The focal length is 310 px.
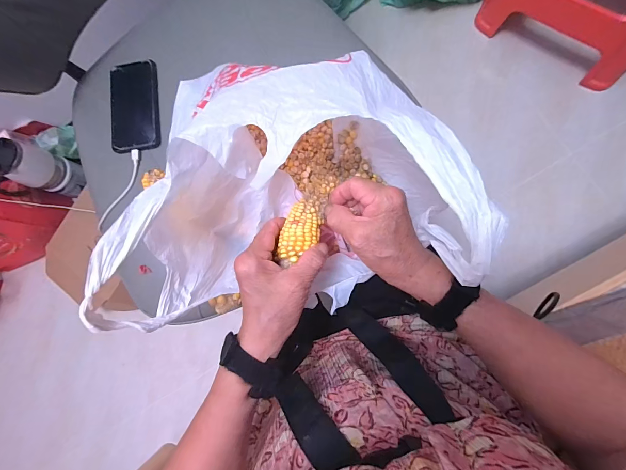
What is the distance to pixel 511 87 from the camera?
0.79 meters

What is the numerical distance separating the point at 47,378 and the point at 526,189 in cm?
152.0

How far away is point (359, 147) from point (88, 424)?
1.16m

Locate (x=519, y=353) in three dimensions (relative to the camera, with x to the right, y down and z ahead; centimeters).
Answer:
(15.9, 9.1, 24.0)

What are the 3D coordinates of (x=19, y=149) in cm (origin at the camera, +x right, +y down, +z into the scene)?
(-69.6, -20.3, 73.7)

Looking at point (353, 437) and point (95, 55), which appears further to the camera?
point (95, 55)

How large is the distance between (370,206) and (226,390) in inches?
7.66

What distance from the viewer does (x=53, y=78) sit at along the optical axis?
46.7cm

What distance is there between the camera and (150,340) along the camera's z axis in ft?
2.91

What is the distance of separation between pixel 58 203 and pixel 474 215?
3.604 ft

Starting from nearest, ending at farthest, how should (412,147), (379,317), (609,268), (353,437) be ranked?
(412,147), (353,437), (379,317), (609,268)

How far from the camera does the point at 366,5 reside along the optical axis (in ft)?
2.84

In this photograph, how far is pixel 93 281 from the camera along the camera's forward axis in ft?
0.74

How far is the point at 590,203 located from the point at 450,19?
0.59 m

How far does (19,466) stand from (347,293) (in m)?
1.38

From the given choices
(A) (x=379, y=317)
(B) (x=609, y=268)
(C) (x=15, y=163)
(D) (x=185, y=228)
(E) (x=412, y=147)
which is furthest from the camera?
(C) (x=15, y=163)

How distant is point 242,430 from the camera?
26.0 centimetres

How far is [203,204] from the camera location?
0.36m

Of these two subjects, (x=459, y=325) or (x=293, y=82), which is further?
(x=459, y=325)

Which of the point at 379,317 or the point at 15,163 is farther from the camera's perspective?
the point at 15,163

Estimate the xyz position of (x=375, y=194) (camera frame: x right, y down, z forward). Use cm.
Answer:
(5.4, -3.5, 26.9)

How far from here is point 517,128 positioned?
2.572 ft

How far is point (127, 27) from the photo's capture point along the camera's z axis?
0.49m
